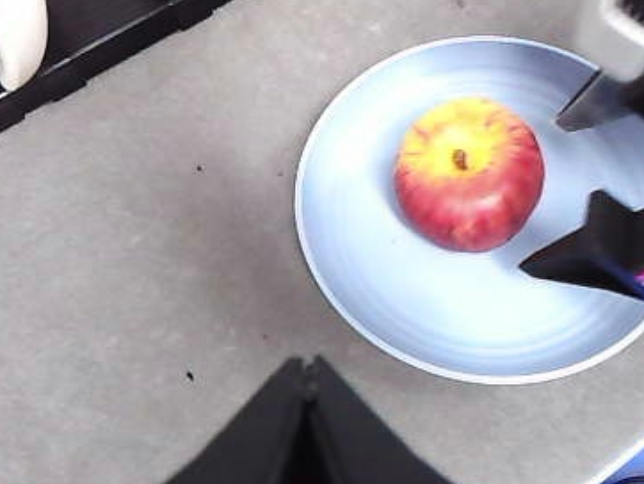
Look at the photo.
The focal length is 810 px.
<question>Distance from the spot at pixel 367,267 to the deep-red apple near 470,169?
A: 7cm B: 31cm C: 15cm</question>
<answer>A: 7cm</answer>
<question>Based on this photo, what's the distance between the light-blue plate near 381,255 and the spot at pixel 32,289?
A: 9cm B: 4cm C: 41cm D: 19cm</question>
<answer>D: 19cm</answer>
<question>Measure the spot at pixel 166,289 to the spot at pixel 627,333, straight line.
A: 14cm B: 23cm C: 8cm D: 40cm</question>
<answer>B: 23cm</answer>
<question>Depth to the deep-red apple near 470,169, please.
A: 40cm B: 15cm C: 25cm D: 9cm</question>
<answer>A: 40cm</answer>
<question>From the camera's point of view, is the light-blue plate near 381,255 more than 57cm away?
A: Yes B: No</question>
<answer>B: No</answer>
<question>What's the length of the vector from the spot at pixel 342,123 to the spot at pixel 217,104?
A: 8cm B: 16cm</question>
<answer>A: 8cm</answer>
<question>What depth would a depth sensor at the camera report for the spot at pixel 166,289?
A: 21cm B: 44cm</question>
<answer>B: 44cm</answer>
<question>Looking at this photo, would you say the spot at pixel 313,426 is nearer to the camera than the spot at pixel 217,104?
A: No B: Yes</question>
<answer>B: Yes</answer>
